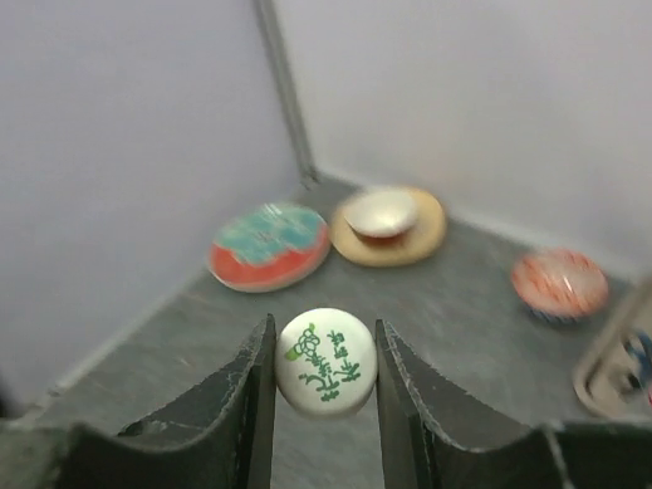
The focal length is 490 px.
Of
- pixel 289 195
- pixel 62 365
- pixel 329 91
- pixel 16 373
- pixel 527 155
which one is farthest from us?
pixel 289 195

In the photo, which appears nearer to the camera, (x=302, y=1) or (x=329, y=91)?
(x=302, y=1)

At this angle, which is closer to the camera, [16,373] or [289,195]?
[16,373]

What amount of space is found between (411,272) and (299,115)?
427 mm

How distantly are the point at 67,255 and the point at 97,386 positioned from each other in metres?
0.209

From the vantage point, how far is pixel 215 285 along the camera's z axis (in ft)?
2.804

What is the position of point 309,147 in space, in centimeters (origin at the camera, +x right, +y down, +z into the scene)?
(-3.5, -20.7, 106.6)

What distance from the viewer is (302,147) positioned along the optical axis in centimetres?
105.8

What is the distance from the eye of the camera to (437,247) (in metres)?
0.817

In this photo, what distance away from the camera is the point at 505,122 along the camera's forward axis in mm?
717

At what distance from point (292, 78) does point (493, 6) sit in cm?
43.5

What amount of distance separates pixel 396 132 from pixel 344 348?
2.627 ft

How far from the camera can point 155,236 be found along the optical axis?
87.9 centimetres

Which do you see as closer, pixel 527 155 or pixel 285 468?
pixel 285 468

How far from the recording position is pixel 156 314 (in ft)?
2.726

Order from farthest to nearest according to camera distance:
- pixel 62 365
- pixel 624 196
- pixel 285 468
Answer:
pixel 62 365
pixel 624 196
pixel 285 468

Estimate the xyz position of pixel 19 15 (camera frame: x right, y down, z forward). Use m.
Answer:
(-0.385, -0.287, 0.628)

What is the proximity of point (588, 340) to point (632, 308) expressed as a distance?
0.257ft

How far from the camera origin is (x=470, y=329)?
2.239ft

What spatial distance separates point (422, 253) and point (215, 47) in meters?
0.492

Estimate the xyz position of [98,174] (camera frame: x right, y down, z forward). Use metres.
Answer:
(-0.352, -0.109, 0.768)

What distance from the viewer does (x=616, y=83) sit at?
58.5cm

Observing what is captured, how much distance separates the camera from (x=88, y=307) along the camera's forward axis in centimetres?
82.8
